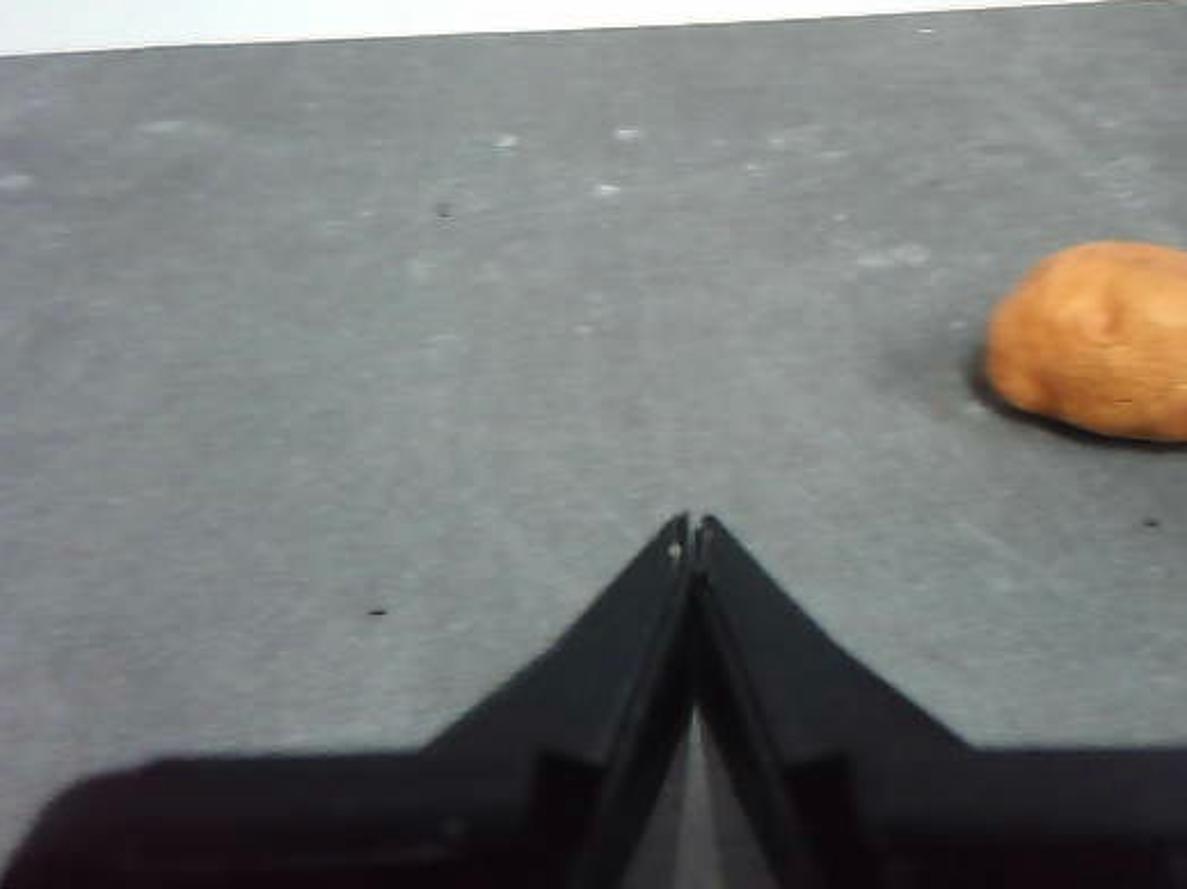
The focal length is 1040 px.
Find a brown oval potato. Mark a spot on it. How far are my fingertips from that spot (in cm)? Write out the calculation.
Where the fingertips would meet: pixel (691, 551), depth ≈ 13.3 cm
Brown oval potato: pixel (1124, 339), depth ≈ 30.5 cm
Forward = object depth − fingertip depth = 30.5 − 13.3 = 17.2 cm
Right of the fingertips ≈ 12.6 cm
Down from the fingertips ≈ -2.8 cm
Straight-line distance = √(forward² + right² + down²) = √(17.2² + 12.6² + (-2.8)²) = 21.5 cm
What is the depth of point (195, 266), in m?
0.432
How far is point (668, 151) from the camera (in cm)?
53.3
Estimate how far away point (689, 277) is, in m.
0.426
